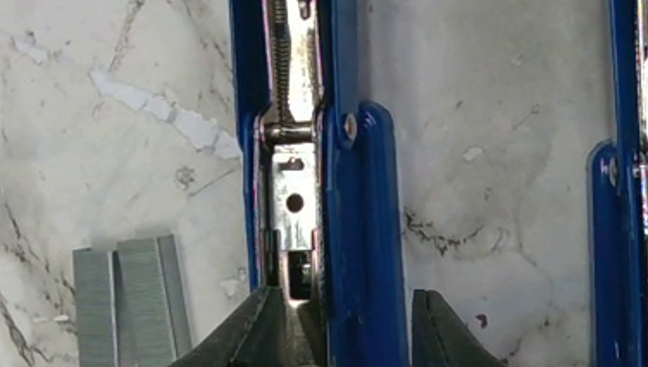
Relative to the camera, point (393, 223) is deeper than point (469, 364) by 79 mm.
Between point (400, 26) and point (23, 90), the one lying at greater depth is point (23, 90).
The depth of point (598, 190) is 159 mm.
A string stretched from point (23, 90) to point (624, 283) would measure 166 mm.
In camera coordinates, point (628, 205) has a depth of 137 mm.
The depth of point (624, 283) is 147 mm.
